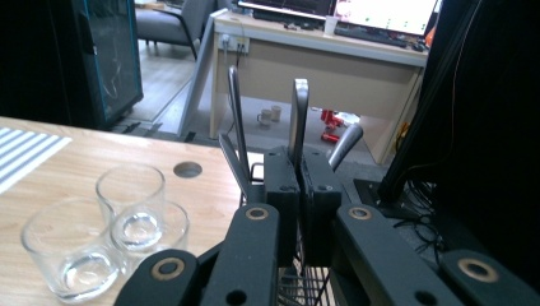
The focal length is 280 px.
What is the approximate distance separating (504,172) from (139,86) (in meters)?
2.14

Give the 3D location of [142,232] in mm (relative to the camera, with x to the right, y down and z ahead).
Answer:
(-143, 90, 310)

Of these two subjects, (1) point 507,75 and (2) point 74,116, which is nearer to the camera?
(1) point 507,75

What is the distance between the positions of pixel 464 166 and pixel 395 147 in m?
0.77

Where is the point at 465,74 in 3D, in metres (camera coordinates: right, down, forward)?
(0.794, -0.316, 1.109)

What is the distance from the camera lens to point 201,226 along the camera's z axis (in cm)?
39.2

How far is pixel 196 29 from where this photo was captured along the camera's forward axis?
328.1 cm

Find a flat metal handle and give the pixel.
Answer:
(299, 117)

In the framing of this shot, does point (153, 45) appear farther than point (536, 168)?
Yes

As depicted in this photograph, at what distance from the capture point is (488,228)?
41.21 inches

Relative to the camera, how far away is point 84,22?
129.1cm

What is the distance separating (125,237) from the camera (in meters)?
0.29

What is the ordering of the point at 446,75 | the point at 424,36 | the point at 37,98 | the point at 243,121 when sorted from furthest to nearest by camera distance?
the point at 243,121 → the point at 424,36 → the point at 37,98 → the point at 446,75

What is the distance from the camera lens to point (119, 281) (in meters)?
0.31

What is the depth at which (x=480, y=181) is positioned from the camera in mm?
1091

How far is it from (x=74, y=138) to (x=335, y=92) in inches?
56.12

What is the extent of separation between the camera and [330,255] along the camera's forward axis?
0.267 feet

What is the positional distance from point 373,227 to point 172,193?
416mm
